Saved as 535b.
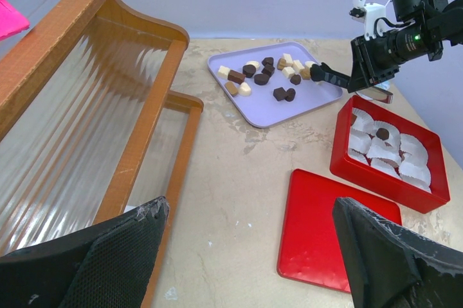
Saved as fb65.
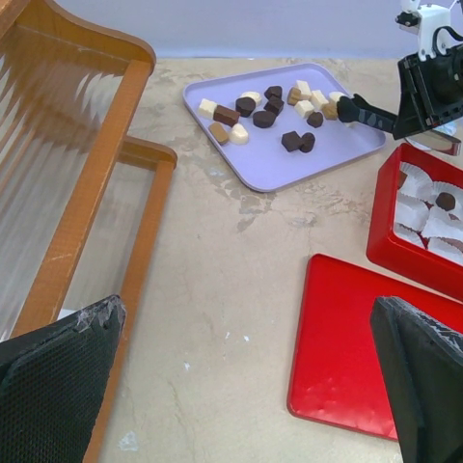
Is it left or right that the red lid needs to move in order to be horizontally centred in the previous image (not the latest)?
Left.
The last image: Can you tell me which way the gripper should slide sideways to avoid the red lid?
Left.
